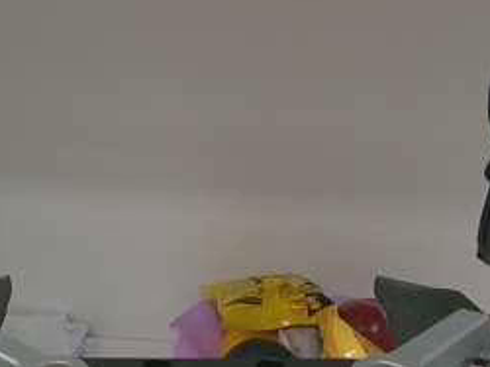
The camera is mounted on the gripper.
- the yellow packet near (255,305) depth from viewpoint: 59.6 cm
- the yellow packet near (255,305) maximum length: 8.5 cm
